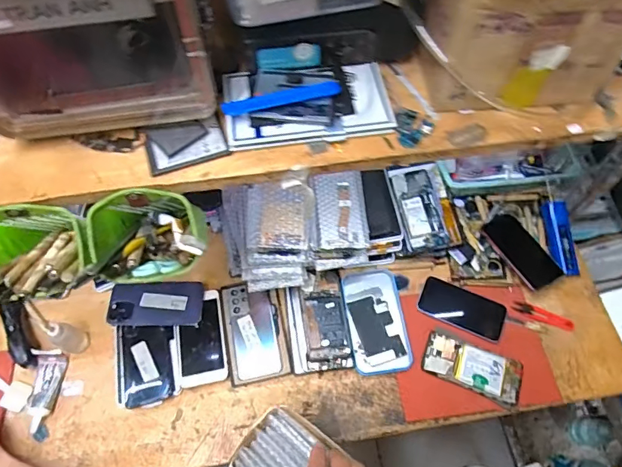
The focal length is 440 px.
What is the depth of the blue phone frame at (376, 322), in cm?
76.1
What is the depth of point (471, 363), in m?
0.708
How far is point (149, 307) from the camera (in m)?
0.753
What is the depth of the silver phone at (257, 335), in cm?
75.0
